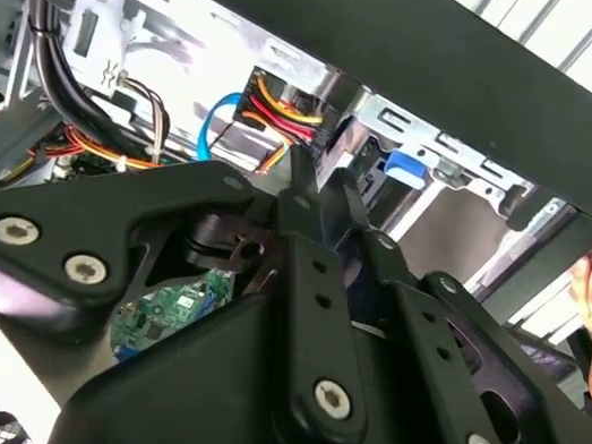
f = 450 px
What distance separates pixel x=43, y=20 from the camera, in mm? About 167mm
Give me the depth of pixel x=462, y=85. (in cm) About 14.9cm
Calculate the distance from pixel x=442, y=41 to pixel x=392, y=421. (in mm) About 116mm
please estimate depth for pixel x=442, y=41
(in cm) About 14.1cm
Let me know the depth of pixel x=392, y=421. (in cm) About 7.6cm
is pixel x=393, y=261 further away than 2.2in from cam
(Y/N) Y
